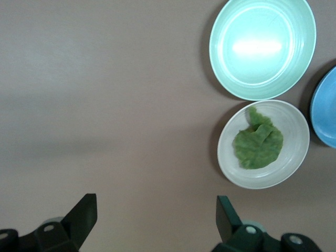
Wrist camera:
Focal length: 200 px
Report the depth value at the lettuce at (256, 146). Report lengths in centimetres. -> 43.3
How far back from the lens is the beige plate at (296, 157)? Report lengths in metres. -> 0.447
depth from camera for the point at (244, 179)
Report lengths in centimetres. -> 45.4
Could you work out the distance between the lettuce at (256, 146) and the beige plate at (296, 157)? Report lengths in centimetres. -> 9.9
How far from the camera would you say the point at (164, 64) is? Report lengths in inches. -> 15.2
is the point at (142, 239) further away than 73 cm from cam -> no
